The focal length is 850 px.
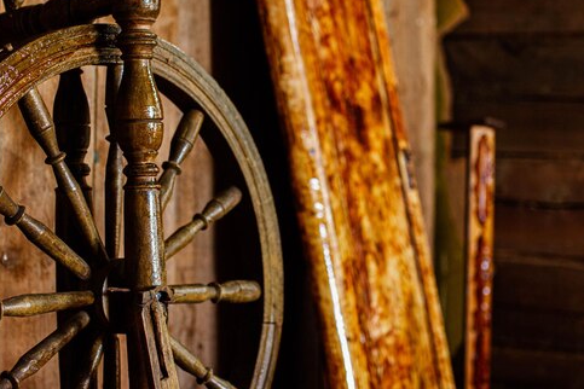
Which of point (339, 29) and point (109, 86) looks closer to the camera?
point (109, 86)

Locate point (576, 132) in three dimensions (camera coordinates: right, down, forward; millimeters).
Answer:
(900, -198, 2705)

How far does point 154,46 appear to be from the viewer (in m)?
1.15

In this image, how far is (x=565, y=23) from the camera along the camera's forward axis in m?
2.71

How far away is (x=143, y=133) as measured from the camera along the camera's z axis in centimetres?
112

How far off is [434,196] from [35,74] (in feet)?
6.62

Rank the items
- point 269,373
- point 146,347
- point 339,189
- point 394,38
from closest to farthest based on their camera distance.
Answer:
point 146,347, point 269,373, point 339,189, point 394,38

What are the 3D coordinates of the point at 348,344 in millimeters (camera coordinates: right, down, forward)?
(115, 305, 1730)

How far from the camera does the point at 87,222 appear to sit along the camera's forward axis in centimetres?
117

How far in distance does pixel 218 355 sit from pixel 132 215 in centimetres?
84

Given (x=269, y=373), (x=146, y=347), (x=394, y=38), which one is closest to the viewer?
(x=146, y=347)

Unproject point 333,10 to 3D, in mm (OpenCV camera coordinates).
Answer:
(95, -425, 1950)

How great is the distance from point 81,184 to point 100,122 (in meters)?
0.36

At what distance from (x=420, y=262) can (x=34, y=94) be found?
1260mm

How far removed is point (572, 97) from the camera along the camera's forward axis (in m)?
2.71

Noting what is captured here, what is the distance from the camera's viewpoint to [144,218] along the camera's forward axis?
1.14m

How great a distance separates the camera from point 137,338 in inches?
44.7

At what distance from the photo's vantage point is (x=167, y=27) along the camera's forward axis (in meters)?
1.71

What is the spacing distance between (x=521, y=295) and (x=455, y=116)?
631mm

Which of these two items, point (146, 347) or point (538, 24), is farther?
point (538, 24)

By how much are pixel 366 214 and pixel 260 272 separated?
54 cm

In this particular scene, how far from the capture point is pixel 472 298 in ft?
7.56
